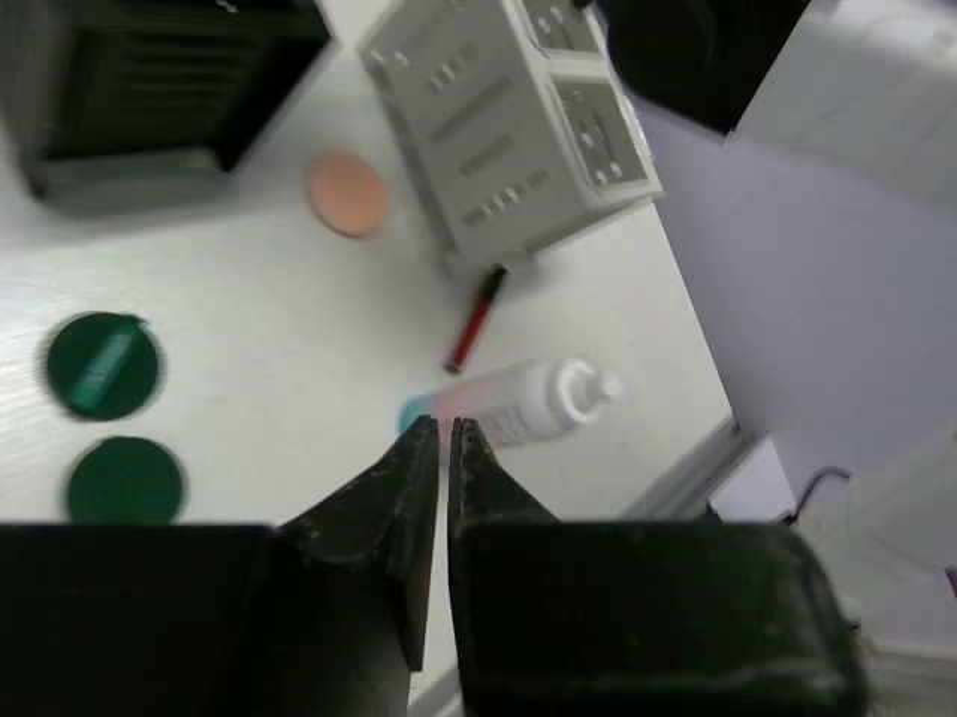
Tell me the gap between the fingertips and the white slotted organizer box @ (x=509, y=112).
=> 28.2 cm.
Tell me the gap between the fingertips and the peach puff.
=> 28.9 cm.
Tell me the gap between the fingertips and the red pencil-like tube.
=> 29.6 cm.
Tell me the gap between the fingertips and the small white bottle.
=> 15.5 cm.
